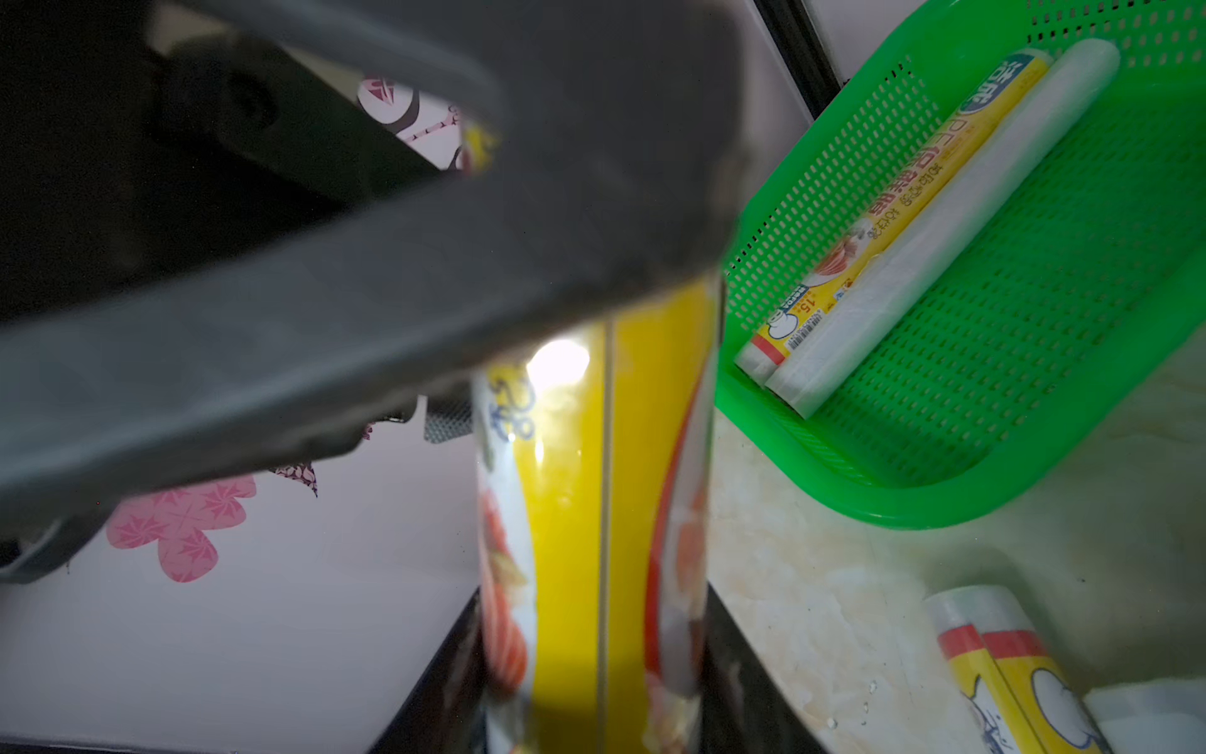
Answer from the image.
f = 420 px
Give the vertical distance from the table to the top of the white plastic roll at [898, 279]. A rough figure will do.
4 centimeters
